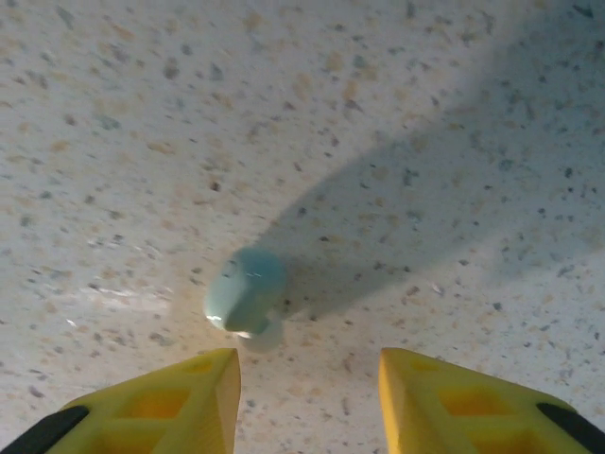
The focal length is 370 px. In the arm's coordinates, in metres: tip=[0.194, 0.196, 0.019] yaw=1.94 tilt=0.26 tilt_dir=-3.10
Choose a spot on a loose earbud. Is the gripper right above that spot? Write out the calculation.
Loose earbud: pixel (245, 288)
Spot straight below the gripper: (306, 349)
Offset right in the picture ≈ -0.014 m
Offset up in the picture ≈ 0.024 m
Picture right, in the arm's axes = (cos(yaw), sin(yaw)) = (cos(1.94), sin(1.94)) = (-0.361, 0.933)
Picture up, in the arm's axes = (-sin(yaw), cos(yaw)) = (-0.933, -0.361)
Move = offset right × picture right + offset up × picture up = -0.014 × (-0.361, 0.933) + 0.024 × (-0.933, -0.361) = (-0.017, -0.022) m
New position = tip + move = (0.194, 0.196) + (-0.017, -0.022) = (0.177, 0.174) m
Distance to move = √((-0.017)² + (-0.022)²) = 0.028 m
Lined up (within 0.02 m)? 0.028 ≥ 0.02, so no
